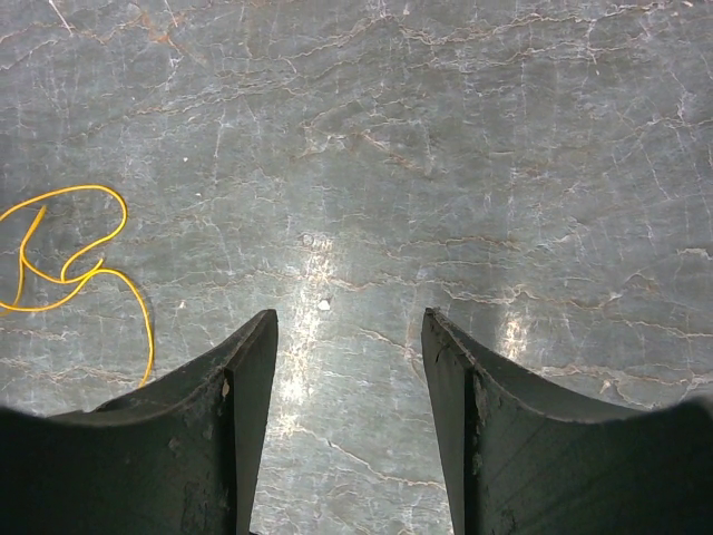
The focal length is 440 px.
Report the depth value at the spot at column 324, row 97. About 264 millimeters
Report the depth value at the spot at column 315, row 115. About 265 millimeters
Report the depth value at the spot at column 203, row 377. About 90 millimeters
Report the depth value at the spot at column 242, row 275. About 275 millimeters
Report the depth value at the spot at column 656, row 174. About 218 millimeters
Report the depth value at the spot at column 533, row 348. About 231 millimeters
